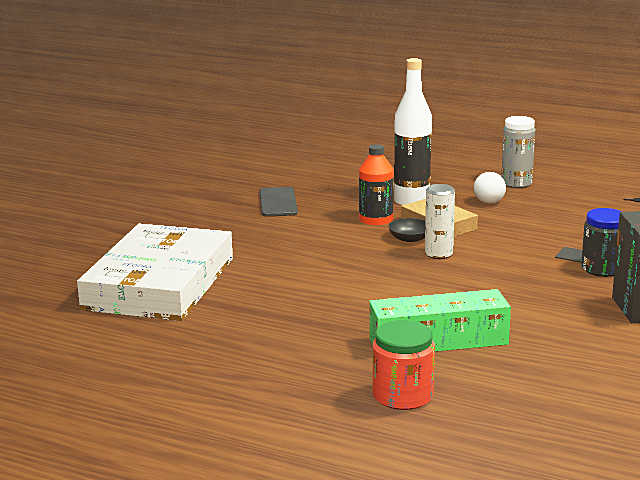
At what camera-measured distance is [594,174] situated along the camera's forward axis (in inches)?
103.72

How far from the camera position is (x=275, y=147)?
2.846m

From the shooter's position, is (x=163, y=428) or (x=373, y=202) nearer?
(x=163, y=428)

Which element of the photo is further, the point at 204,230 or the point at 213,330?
the point at 204,230

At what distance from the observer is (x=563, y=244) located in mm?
2268

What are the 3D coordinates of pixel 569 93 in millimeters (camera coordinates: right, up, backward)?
(687, 403, -3249)

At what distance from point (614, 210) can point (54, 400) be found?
3.425ft

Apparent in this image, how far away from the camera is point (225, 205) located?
248.9 cm

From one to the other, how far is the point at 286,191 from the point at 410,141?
301 millimetres

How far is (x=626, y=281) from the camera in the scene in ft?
6.451

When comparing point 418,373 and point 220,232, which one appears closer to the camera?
point 418,373

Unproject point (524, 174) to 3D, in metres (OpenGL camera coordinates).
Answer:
(0.440, 0.141, -2.542)

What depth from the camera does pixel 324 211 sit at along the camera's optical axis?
96.38 inches

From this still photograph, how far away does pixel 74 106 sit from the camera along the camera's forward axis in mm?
3200

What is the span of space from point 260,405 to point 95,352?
32.2 centimetres

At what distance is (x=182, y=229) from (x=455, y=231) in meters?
0.531

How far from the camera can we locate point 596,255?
6.929 feet
